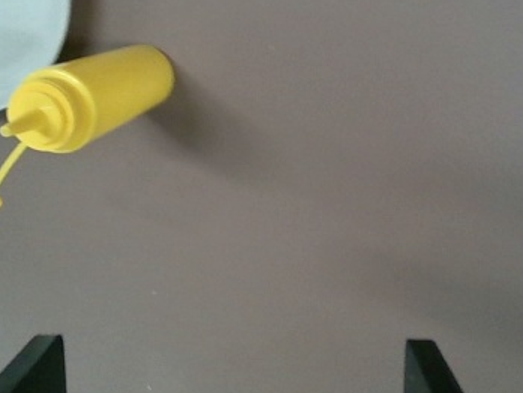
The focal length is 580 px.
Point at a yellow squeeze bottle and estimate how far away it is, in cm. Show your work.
Position in the image: (72, 101)
Edges: (31, 73), (80, 147)
Size in pixels = √((80 − 31)² + (147 − 73)²) = 89 px
True size ≈ 4.7 cm
Depth = focal length × true size / size in pixels = 580 × 4.7 / 89 = 30.6 cm
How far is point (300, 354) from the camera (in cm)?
48.0
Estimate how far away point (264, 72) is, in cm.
42.4
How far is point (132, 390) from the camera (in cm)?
52.0
